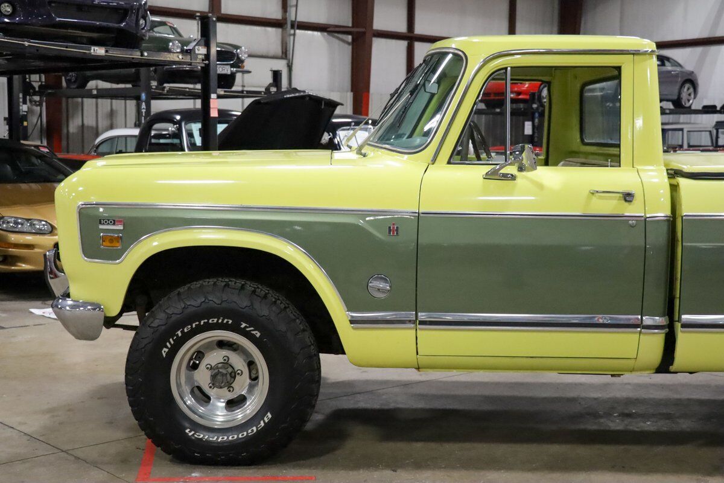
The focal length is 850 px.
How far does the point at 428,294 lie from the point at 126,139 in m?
11.4

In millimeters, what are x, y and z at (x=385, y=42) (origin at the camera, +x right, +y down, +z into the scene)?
(698, -5824, 24953)

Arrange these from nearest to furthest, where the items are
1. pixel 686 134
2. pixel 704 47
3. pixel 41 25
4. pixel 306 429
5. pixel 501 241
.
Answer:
1. pixel 501 241
2. pixel 306 429
3. pixel 41 25
4. pixel 686 134
5. pixel 704 47

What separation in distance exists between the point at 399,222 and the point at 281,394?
37.3 inches

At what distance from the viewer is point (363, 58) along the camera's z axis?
78.1ft

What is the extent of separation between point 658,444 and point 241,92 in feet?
35.2

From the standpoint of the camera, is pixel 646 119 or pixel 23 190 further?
pixel 23 190

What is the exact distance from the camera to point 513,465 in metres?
4.07

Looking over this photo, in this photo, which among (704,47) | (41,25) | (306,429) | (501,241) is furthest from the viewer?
(704,47)

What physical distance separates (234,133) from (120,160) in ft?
13.2

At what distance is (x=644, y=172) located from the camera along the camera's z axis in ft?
12.7

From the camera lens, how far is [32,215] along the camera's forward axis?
320 inches

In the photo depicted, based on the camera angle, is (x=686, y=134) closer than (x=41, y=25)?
No

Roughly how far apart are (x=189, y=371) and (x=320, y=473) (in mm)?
772

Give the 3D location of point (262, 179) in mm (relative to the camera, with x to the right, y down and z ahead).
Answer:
(-458, -287, 3908)

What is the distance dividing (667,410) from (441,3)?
2241 centimetres

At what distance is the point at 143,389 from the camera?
3.89 m

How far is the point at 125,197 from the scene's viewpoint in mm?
3908

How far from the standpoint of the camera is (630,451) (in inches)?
169

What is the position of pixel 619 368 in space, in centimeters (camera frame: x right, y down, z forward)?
(118, 58, 390)

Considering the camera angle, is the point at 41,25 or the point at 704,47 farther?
the point at 704,47

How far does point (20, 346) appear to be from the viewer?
636 cm

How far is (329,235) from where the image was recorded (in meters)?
3.82
